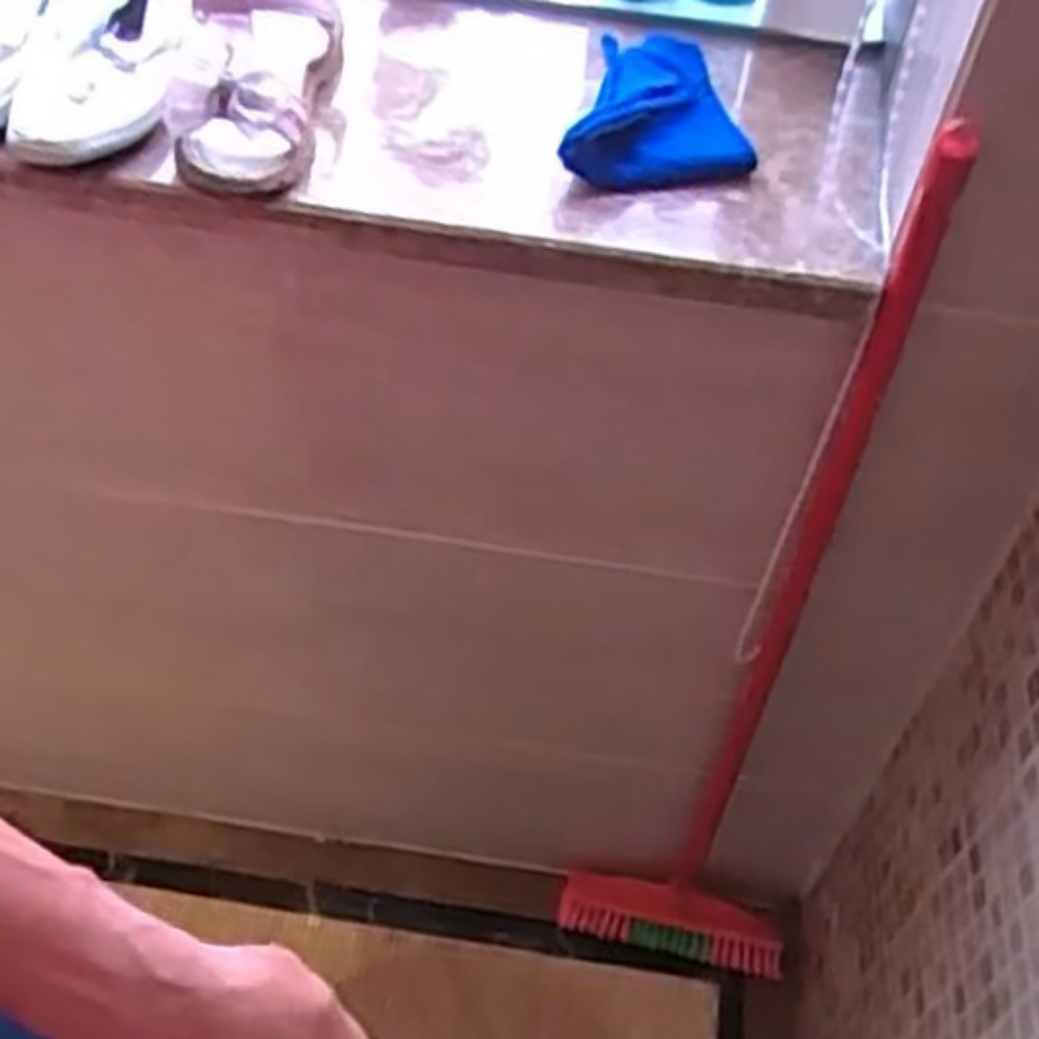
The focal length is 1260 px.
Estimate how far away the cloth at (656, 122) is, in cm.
81.1
